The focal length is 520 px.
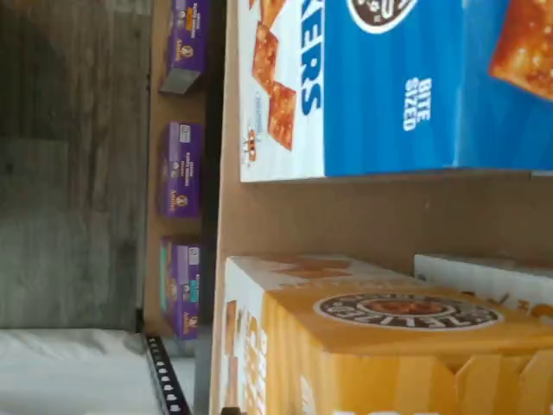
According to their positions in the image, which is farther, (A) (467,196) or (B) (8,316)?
(B) (8,316)

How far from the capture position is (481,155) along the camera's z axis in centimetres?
12.1

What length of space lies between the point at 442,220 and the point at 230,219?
0.15 metres

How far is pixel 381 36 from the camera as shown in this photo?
0.514 feet

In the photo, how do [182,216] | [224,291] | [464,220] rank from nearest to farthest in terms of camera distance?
1. [224,291]
2. [464,220]
3. [182,216]

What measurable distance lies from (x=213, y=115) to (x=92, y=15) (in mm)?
746

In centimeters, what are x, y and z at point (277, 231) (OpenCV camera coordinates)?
(-0.4, 0.9, 33.0)

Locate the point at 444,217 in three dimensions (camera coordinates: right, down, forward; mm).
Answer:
(114, 0, 370)

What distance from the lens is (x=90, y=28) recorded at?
965mm

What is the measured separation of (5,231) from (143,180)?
254mm

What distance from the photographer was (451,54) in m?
0.12

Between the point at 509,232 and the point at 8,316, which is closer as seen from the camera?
the point at 509,232

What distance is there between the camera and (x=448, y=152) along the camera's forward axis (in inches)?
4.88

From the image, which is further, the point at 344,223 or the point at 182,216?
the point at 182,216

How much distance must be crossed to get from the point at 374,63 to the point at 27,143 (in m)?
0.92

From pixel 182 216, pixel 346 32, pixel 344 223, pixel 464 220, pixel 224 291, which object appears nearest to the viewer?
pixel 346 32

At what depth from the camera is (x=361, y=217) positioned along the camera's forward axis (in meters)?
0.35

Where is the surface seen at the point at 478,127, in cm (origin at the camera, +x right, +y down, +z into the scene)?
(4.5, -2.1, 12.1)

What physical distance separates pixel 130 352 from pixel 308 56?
0.83 meters

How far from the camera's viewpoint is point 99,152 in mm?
977

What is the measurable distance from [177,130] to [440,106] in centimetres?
66.1

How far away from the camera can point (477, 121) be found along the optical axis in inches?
4.76

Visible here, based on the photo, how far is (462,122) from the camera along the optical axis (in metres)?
0.12
